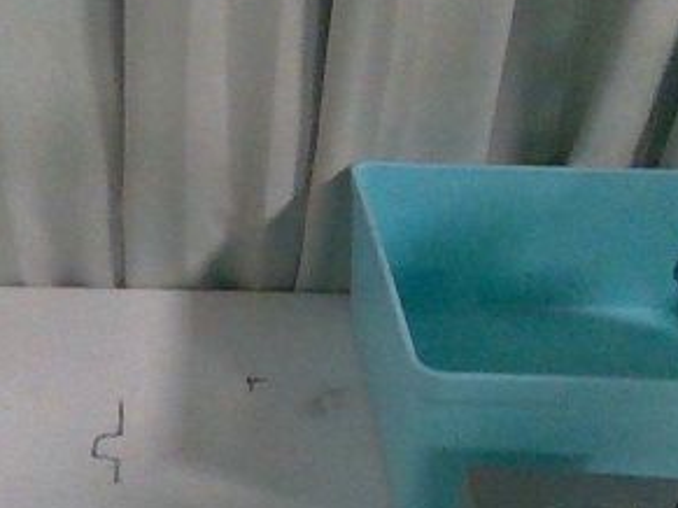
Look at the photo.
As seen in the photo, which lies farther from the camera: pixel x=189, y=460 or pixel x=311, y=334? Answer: pixel x=311, y=334
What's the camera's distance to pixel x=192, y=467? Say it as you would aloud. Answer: forty-nine centimetres
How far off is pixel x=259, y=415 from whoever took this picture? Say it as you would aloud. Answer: fifty-three centimetres
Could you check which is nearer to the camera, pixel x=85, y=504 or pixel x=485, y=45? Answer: pixel x=85, y=504
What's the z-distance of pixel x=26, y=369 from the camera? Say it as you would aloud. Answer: fifty-five centimetres
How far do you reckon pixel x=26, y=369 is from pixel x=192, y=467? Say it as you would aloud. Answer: thirteen centimetres
